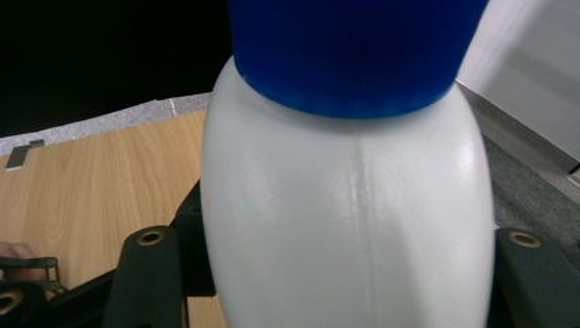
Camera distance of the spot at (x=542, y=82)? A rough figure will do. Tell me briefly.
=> The camera is separated from the spot at (x=542, y=82) by 122 cm.
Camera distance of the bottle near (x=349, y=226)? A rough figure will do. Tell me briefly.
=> The camera is separated from the bottle near (x=349, y=226) by 6 cm.
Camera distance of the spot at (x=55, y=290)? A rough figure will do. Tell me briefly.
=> The camera is separated from the spot at (x=55, y=290) by 28 cm.
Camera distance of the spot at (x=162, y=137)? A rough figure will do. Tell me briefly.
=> The camera is separated from the spot at (x=162, y=137) by 48 cm.
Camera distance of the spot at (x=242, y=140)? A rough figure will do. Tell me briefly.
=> The camera is separated from the spot at (x=242, y=140) by 7 cm.
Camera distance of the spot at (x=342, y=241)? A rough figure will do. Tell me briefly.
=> The camera is separated from the spot at (x=342, y=241) by 6 cm.
